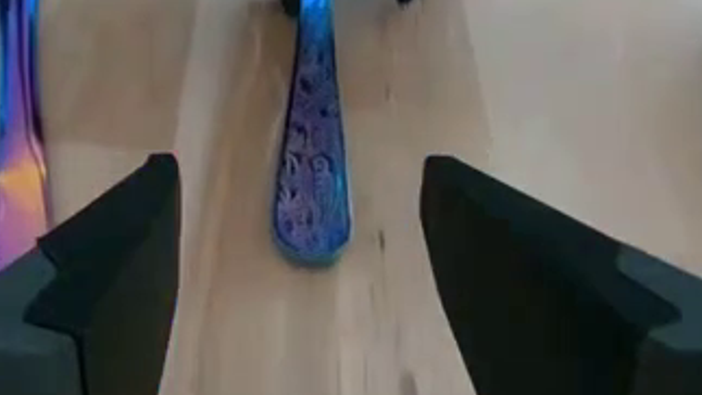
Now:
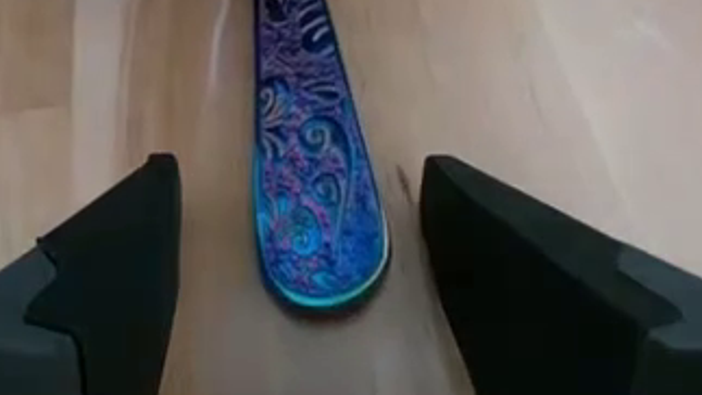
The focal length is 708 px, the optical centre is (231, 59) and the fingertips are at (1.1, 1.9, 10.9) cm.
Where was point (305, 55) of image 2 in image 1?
[320, 118]
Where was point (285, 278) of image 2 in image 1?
[290, 243]
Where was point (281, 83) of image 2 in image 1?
[302, 129]
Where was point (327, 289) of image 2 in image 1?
[315, 251]
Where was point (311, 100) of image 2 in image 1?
[320, 144]
